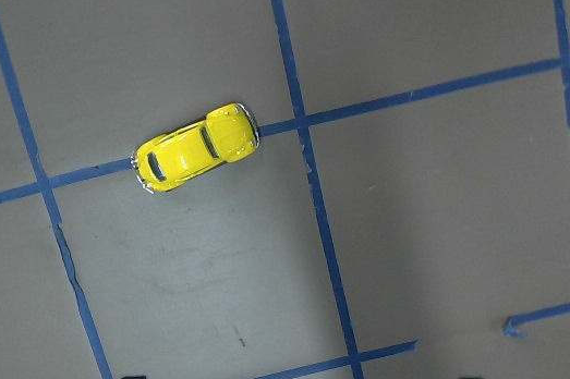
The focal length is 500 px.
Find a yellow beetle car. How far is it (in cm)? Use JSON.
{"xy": [223, 137], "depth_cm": 40.7}
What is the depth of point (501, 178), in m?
0.447
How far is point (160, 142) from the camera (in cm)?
41.5
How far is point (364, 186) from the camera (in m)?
0.440
